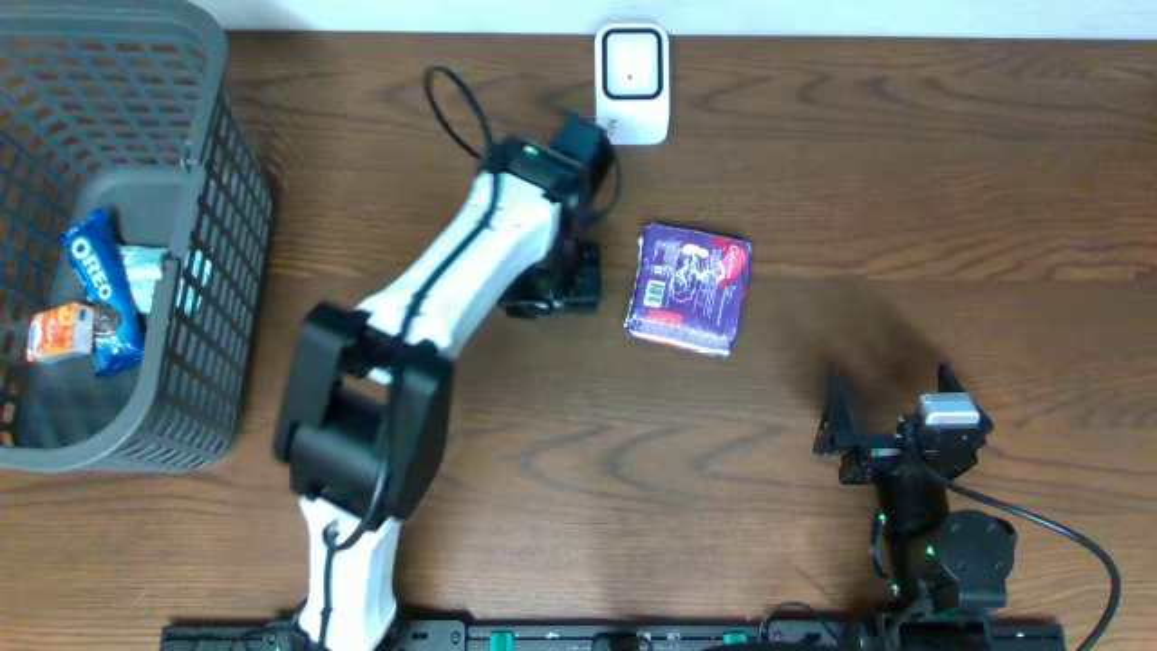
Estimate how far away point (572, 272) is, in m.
0.77
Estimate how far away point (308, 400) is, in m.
0.49
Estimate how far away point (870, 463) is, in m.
0.69
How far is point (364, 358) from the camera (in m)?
0.52
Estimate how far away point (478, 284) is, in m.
0.54
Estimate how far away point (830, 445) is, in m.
0.71
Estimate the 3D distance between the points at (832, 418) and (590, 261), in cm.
26.5
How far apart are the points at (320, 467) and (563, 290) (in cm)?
32.8
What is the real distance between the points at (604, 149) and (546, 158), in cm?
11.4
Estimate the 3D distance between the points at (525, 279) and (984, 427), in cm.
42.0
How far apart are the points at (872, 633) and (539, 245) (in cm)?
43.6
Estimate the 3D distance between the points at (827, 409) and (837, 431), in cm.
5.8
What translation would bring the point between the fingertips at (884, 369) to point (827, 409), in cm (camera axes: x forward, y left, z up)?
-0.5, 5.5, -3.6
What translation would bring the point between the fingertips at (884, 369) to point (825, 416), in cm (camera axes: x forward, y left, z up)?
-0.6, 5.7, -4.3
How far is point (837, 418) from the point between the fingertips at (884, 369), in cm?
8.8
